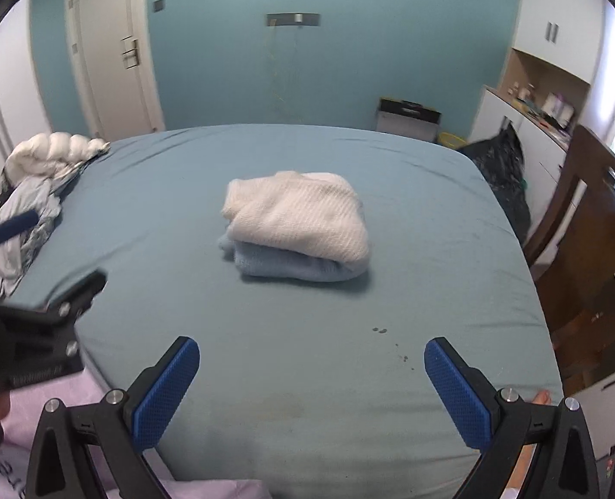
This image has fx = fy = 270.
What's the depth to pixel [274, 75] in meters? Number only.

1.80

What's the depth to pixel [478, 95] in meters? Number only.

1.71

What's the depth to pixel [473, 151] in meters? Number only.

1.59

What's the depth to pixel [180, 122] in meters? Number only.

2.08

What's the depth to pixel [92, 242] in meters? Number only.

0.62

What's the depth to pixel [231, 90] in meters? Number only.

1.88

